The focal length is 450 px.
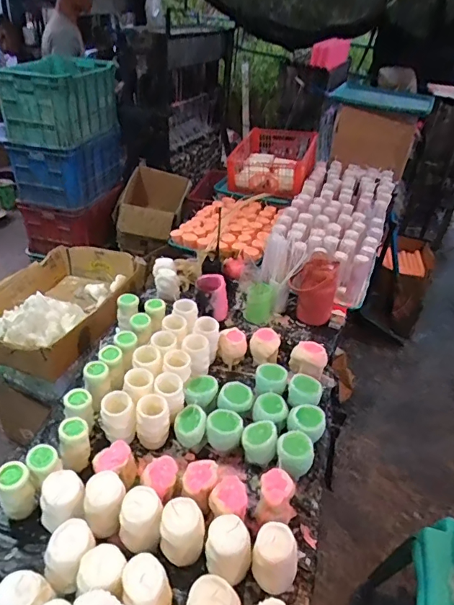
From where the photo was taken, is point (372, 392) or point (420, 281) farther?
point (420, 281)

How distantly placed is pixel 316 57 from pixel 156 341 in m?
1.950

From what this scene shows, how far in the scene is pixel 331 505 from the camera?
1.508 m

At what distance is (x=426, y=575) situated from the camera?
102.8 cm

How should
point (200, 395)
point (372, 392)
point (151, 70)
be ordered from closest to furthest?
point (200, 395), point (372, 392), point (151, 70)

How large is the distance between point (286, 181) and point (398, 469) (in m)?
1.137

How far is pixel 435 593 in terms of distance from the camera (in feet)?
3.247

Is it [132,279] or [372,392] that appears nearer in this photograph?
[132,279]

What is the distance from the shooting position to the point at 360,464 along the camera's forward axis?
172.1cm

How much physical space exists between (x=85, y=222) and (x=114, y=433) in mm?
1364

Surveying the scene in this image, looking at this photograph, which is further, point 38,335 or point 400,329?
point 400,329

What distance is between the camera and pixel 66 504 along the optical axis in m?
0.694

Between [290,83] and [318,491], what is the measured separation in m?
2.399

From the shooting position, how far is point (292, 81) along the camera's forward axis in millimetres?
2560

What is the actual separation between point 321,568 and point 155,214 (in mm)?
1521

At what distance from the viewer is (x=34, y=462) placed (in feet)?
2.432

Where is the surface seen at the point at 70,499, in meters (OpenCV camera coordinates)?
(-0.244, 0.308, 0.701)

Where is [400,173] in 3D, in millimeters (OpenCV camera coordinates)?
(1032, -770, 2673)

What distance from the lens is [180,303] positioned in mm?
1093

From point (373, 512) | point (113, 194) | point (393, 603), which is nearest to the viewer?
point (393, 603)

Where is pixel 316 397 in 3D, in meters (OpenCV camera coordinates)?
(0.187, 0.198, 0.936)

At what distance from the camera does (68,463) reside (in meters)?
0.813

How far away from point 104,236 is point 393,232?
1438 mm
